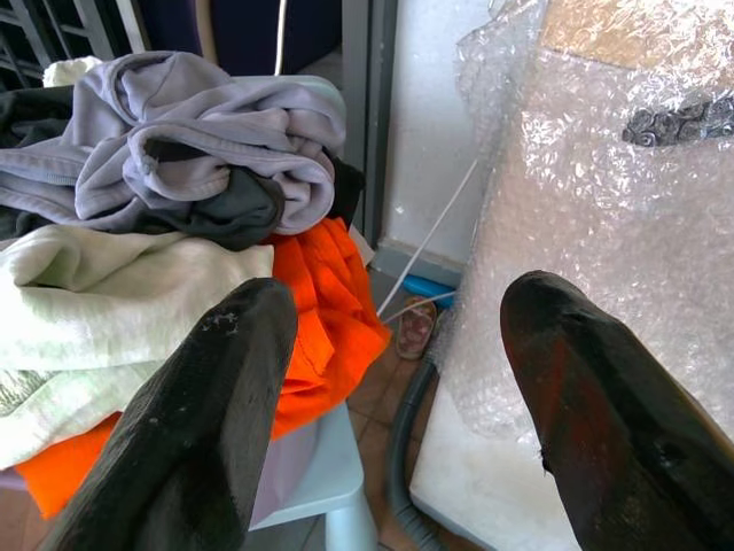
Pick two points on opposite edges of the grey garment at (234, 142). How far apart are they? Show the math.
Physical size ~ 21.4 cm
Edges: (46, 140), (341, 144)
Size in pixels = sqrt((341 - 46)**2 + (144 - 140)**2) = 295 px
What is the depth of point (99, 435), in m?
0.240
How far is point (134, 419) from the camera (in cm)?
6.1
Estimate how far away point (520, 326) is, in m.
0.096
